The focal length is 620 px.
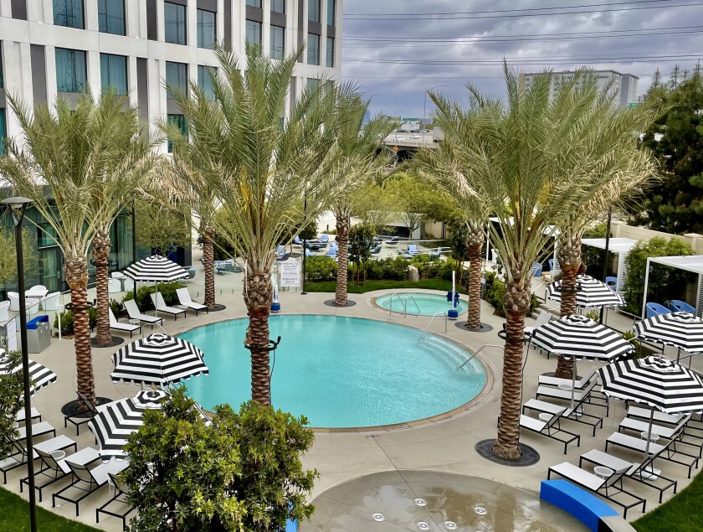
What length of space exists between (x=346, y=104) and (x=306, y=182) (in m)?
2.19

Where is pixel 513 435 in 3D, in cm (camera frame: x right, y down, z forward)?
(365, 381, 1393)

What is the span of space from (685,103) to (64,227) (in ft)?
111

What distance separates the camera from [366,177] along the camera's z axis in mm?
22453

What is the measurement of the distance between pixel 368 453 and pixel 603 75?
1274 centimetres

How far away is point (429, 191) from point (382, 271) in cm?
1400

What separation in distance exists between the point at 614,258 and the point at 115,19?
27300mm

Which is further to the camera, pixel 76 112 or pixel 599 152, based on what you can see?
pixel 76 112

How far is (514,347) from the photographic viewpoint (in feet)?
45.3

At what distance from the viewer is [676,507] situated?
11930 mm

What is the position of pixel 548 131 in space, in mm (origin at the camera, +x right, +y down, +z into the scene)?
(3935, -2690, 12328)

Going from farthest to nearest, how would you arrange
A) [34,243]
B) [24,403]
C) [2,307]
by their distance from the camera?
[34,243] > [2,307] > [24,403]

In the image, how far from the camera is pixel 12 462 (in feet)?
41.8

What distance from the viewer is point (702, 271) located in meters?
21.8

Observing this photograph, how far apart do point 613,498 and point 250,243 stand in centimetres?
911

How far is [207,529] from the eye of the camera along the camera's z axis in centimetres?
809

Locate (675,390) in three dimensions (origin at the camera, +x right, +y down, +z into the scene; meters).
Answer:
(6.71, 2.58, 12.77)

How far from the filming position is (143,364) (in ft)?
48.3

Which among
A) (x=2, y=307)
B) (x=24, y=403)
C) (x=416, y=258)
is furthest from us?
(x=416, y=258)

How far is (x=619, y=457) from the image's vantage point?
551 inches

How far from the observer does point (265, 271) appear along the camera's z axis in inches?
549

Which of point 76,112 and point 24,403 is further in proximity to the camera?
point 76,112
